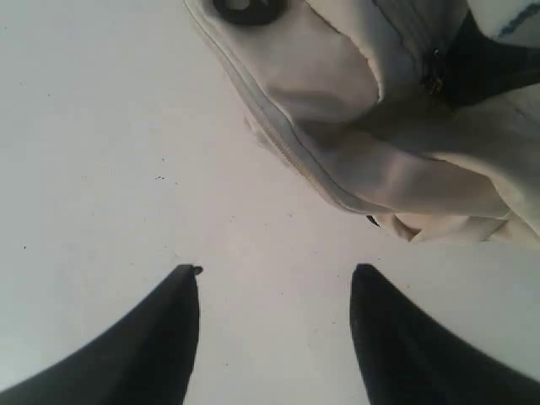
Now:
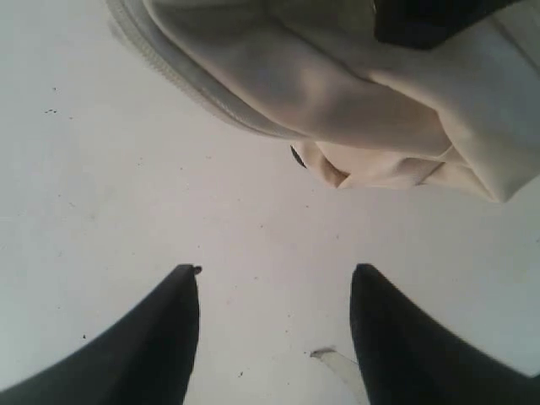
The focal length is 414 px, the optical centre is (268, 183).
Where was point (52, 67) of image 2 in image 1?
[163, 142]
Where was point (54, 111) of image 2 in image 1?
[163, 178]
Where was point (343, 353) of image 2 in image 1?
hidden
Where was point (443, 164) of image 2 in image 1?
[507, 222]
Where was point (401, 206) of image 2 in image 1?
[469, 258]
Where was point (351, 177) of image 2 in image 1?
[422, 233]
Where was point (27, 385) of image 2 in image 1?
on the gripper
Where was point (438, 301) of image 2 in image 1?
[510, 348]
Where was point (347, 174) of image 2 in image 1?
[417, 230]
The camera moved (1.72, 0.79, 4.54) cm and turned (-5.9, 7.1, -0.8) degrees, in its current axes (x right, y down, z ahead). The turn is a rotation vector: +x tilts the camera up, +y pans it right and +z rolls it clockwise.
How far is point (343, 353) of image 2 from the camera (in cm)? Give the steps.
In image 1: hidden, so can't triangulate
Depth ≈ 24.7 cm
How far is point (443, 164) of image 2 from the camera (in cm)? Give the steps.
In image 1: (507, 222)
Lens distortion: small
Without the rotation = (507, 222) rotated by (5.9, -7.1, 0.8) degrees = (442, 181)
Parallax in y = 181 - 164 = 17 px
Pixels from centre = 181 - 183 = -2 px
Depth = (focal length · move down - pixels from centre · move ahead) / parallax = (414 · 0.79 - (-2) · 4.54) / 17 = (327.06 - (-9.08)) / 17 = 336.14 / 17 = 19.8 cm
